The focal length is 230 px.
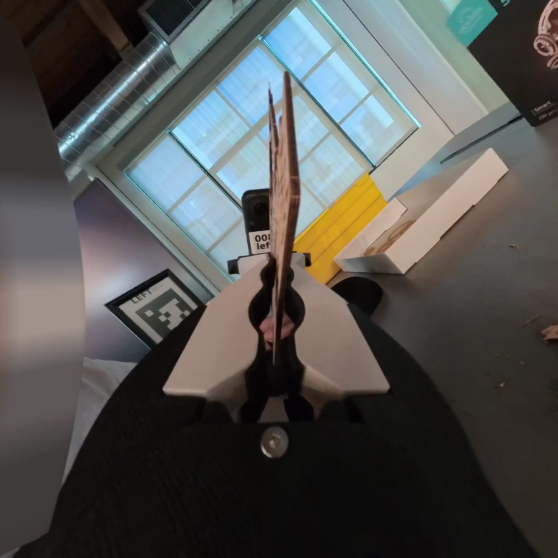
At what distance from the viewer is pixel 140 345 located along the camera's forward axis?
1430 mm

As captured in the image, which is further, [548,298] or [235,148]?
[235,148]

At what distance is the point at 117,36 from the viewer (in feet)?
6.747

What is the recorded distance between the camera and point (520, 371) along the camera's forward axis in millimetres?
104

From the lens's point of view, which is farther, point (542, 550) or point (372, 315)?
point (372, 315)

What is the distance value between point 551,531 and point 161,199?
3.377 metres

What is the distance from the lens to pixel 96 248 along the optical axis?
4.550 ft

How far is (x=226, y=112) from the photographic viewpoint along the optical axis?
9.321ft

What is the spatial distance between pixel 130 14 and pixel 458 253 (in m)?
3.606

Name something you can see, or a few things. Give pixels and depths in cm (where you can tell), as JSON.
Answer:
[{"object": "dark box", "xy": [528, 60], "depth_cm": 25.4}, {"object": "white box", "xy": [423, 217], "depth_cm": 25.4}, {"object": "dark table", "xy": [452, 347], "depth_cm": 13.9}, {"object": "yellow bin", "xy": [341, 229], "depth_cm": 45.4}, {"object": "wooden sheet", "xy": [285, 187]}]

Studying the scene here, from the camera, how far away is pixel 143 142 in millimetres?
2740

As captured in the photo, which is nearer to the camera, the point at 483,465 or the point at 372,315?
the point at 483,465

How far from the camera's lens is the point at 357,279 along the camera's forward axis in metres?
0.305

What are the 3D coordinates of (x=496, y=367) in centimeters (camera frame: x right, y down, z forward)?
(10.5, 4.3, 11.2)

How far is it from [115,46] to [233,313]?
10.737 ft

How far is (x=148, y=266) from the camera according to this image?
140.2 cm

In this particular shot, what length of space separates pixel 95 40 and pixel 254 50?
1628 millimetres

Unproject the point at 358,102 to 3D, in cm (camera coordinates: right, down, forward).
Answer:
(98.1, -216.8, 288.0)
